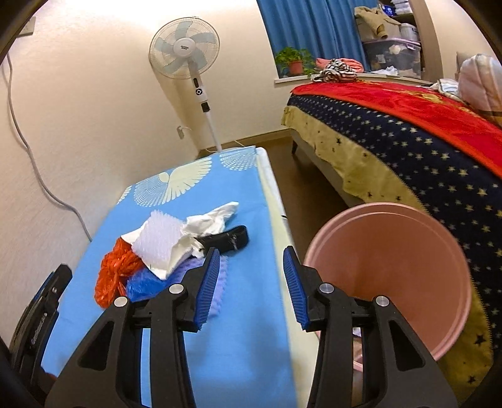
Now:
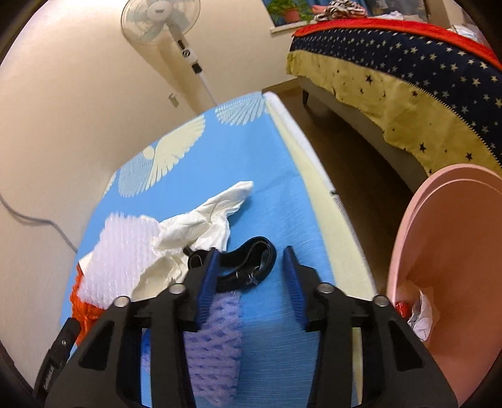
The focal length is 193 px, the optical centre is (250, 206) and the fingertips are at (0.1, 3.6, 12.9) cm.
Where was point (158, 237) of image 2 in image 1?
[186, 224]
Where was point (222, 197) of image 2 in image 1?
[221, 209]
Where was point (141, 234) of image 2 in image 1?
[173, 222]
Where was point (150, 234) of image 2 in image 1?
[179, 224]
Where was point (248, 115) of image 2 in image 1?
[243, 164]
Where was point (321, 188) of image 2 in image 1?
[277, 214]
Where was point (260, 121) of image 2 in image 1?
[250, 170]
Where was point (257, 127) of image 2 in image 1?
[247, 174]
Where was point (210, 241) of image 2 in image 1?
[213, 230]
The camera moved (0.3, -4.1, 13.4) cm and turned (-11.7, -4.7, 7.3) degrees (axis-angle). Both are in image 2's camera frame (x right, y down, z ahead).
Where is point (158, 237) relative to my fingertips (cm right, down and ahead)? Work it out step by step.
In image 1: (186, 224)
Lens distortion: too large to triangulate
Depth by eye ≈ 13.6 cm
Right of the camera ≈ -7.1 cm
Down from the camera ≈ 2.4 cm
Offset = (right, down, depth) − fingertips = (-7.1, 2.4, 13.6) − (0.1, 3.6, 12.9) = (-7.2, -1.2, 0.7) cm
Between the fingers? no
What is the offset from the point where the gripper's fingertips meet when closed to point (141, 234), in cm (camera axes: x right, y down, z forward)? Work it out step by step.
In image 1: (173, 222)
Lens distortion: too large to triangulate
Depth by eye ≈ 14.1 cm
Right of the camera ≈ -9.1 cm
Down from the camera ≈ 2.4 cm
Offset = (right, down, depth) − fingertips = (-9.1, 2.4, 14.1) − (0.1, 3.6, 12.9) = (-9.2, -1.2, 1.2) cm
Between the fingers? no
